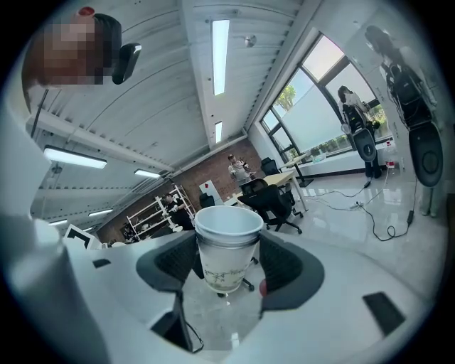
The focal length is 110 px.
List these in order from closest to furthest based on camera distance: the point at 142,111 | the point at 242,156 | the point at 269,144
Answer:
1. the point at 142,111
2. the point at 269,144
3. the point at 242,156

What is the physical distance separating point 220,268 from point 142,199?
18.515 feet

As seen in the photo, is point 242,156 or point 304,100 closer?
point 304,100

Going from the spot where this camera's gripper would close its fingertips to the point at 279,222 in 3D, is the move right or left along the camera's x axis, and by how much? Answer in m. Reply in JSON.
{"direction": "right", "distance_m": 0.716}

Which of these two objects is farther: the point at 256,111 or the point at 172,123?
the point at 256,111

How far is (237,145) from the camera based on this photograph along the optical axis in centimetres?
479.0

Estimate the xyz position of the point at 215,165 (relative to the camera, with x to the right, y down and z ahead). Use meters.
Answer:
(-0.534, -0.633, 4.629)

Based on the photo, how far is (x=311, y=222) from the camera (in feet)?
4.183

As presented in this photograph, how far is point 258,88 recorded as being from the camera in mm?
2340

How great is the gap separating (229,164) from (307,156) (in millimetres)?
3039

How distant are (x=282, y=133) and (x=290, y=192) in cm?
277.9

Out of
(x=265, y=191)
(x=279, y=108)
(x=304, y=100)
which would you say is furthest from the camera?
(x=279, y=108)

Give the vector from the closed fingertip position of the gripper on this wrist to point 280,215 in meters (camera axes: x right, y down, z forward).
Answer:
(0.692, 0.418, 1.177)

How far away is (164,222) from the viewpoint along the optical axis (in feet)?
12.722

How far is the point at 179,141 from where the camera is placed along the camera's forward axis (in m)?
2.839

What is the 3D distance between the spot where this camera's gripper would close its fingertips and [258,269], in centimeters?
146.5

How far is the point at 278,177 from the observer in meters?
1.688

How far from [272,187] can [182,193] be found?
407.7 centimetres

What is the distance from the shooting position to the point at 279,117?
299.5 cm

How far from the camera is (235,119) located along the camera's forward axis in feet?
11.314

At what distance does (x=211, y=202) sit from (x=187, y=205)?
2035mm

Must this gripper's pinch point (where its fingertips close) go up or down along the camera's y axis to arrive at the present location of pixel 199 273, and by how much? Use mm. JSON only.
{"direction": "down", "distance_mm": 955}

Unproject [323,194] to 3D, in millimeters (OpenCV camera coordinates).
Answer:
(1833, 281, 1643)

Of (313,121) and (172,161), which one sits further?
(172,161)

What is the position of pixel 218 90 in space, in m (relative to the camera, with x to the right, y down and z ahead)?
(-0.155, -1.483, 1.463)

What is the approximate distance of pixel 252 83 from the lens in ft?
6.758

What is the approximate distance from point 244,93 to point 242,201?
2.729 meters
